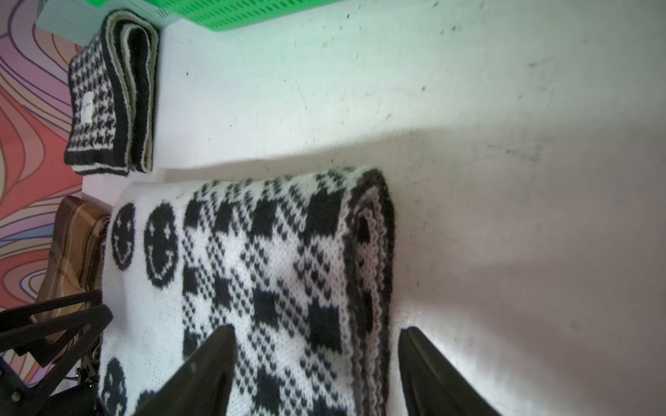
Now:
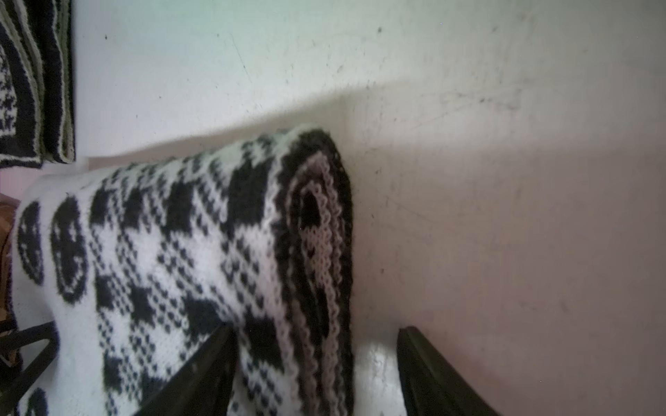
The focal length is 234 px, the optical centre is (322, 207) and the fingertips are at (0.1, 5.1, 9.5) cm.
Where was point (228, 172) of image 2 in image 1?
[307, 196]
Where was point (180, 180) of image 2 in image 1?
[264, 198]
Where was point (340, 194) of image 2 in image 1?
[386, 218]
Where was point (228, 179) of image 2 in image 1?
[308, 201]
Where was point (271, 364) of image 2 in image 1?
[329, 347]
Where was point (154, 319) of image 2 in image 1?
[231, 304]
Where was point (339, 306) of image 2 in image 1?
[382, 308]
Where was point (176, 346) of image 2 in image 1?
[245, 328]
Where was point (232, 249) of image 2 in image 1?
[306, 252]
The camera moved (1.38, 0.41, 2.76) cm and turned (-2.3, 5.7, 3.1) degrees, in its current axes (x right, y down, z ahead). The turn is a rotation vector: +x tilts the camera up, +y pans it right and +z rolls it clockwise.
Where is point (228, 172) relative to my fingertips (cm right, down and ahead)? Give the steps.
Match in image 1: (307, 196)
Lens distortion: small
Without the rotation = (307, 196) rotated by (2.3, -5.7, -3.1) degrees = (282, 188)
Disparity in x = 282 − 228 = 54 px
Pixels from centre = 282 − 322 = -40 px
Depth = (focal length × move right − pixels from centre × move ahead) ÷ disparity = (234 × 1.38 − (-40) × 2.76) ÷ 54 = (322.92 − (-110.4)) ÷ 54 = 433.32 ÷ 54 = 8.0 cm
Right of the camera = (x − centre x) × depth ÷ focal length = (228 − 322) × 8.0 ÷ 234 = -3.2 cm
Down from the camera = (y − centre y) × depth ÷ focal length = (172 − 207) × 8.0 ÷ 234 = -1.2 cm
From the fingertips = (right, down, depth) − fingertips = (-3.2, -1.2, 8.0) − (0.1, 5.1, 9.5) = (-3.3, -6.3, -1.5) cm
Would closing now pinch that exact spot? no
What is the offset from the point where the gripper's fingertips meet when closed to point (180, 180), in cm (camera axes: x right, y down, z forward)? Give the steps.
Match in image 1: (264, 198)
Lens distortion: small
Without the rotation = (264, 198) rotated by (2.3, -5.7, -3.1) degrees = (238, 192)
Disparity in x = 238 − 180 = 58 px
Pixels from centre = 238 − 322 = -84 px
Depth = (focal length × move right − pixels from centre × move ahead) ÷ disparity = (234 × 1.38 − (-84) × 2.76) ÷ 58 = (322.92 − (-231.84)) ÷ 58 = 554.76 ÷ 58 = 9.6 cm
Right of the camera = (x − centre x) × depth ÷ focal length = (180 − 322) × 9.6 ÷ 234 = -5.8 cm
Down from the camera = (y − centre y) × depth ÷ focal length = (180 − 207) × 9.6 ÷ 234 = -1.1 cm
From the fingertips = (right, down, depth) − fingertips = (-5.8, -1.1, 9.6) − (0.1, 5.1, 9.5) = (-5.9, -6.2, 0.1) cm
Would closing now pinch that exact spot? no
